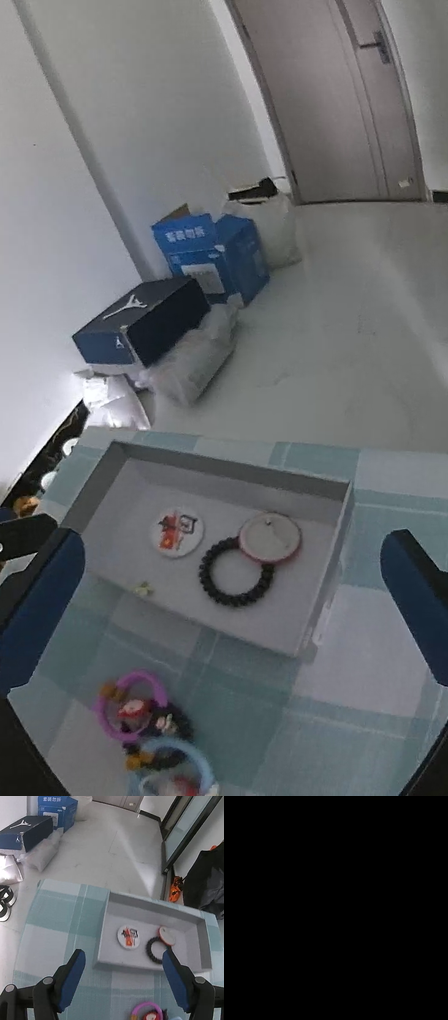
Looking from the camera, how much further away is the lighter blue carton at pixel x=57, y=811 than pixel x=76, y=909?
[A] 64.2cm
[B] 31.0cm
[C] 15.0cm
[D] 132.8cm
A
Looking from the camera, how much further away is pixel x=33, y=851 than pixel x=107, y=933?
[A] 47.6cm
[B] 23.2cm
A
Looking from the camera, how much further away is pixel x=36, y=845 than pixel x=56, y=956?
[A] 53.7cm
[B] 96.4cm
[C] 309.9cm
[D] 172.8cm
A
